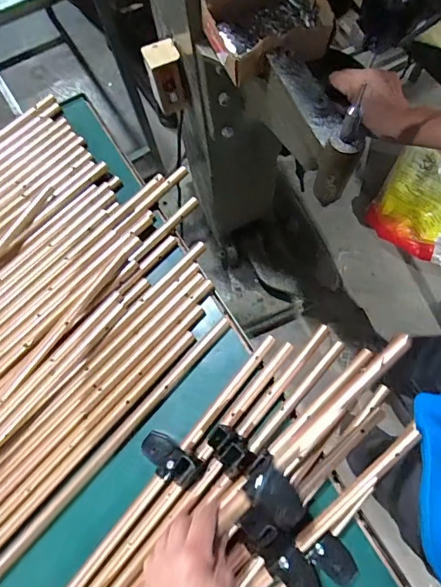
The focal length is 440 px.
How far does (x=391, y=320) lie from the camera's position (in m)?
1.32

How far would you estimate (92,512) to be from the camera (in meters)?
0.58

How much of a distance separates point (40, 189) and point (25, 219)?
0.05m

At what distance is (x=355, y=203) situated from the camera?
1.44 meters

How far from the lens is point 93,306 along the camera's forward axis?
1.996 feet

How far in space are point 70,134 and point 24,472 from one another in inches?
19.26

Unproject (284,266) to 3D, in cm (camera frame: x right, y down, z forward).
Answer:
(19.3, -8.2, 129.4)

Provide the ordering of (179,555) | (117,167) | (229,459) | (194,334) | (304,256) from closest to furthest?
(179,555) → (229,459) → (194,334) → (117,167) → (304,256)

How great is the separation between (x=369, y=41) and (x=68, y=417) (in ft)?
1.74

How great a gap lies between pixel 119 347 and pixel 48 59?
1535mm

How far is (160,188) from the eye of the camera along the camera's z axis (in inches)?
25.90

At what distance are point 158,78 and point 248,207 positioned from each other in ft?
1.85

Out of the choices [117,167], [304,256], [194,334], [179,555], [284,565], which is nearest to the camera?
[179,555]

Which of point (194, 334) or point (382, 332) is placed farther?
point (382, 332)

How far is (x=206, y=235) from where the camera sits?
132.4cm

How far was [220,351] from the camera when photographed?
0.61 metres

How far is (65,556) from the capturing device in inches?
22.84

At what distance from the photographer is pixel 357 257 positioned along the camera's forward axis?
1.37 metres

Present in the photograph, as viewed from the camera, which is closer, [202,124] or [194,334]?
[194,334]

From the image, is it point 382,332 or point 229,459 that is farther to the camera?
point 382,332

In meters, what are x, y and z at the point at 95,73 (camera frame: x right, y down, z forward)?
(-0.471, -0.840, 1.651)

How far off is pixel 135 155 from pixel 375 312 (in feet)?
2.94

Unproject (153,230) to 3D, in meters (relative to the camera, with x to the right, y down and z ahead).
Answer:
(-0.099, -0.097, 0.666)
